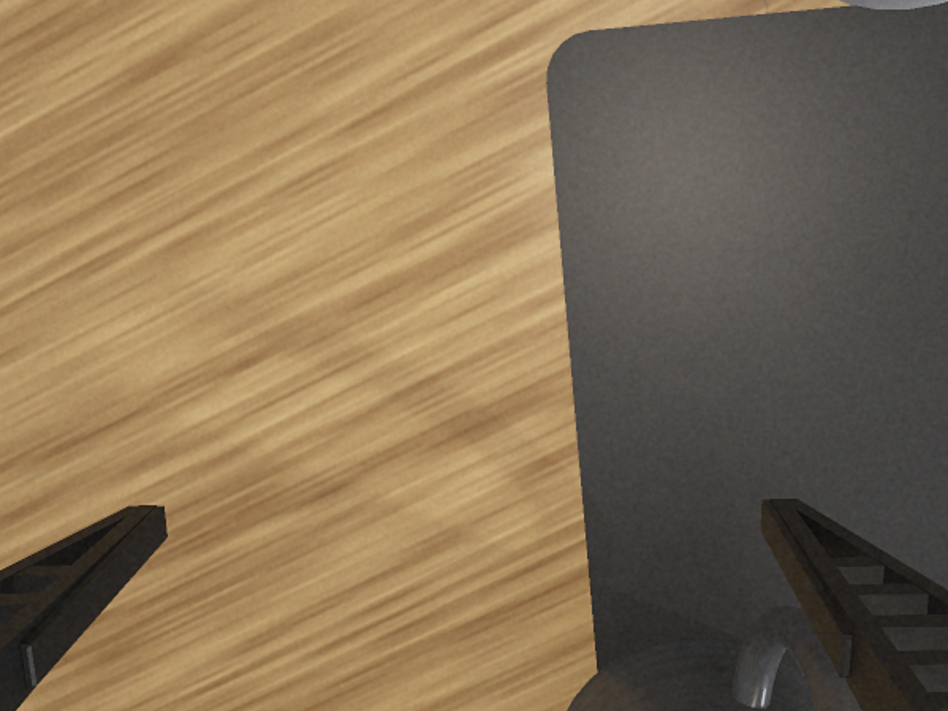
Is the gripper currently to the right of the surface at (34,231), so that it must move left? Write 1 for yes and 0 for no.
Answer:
1
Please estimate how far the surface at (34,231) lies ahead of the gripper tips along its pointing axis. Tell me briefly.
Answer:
The surface at (34,231) is 0.13 metres ahead.
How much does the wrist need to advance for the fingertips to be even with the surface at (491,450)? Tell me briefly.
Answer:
That'd be 0.13 metres.
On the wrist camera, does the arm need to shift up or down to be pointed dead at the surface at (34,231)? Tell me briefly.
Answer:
Move up in the image.
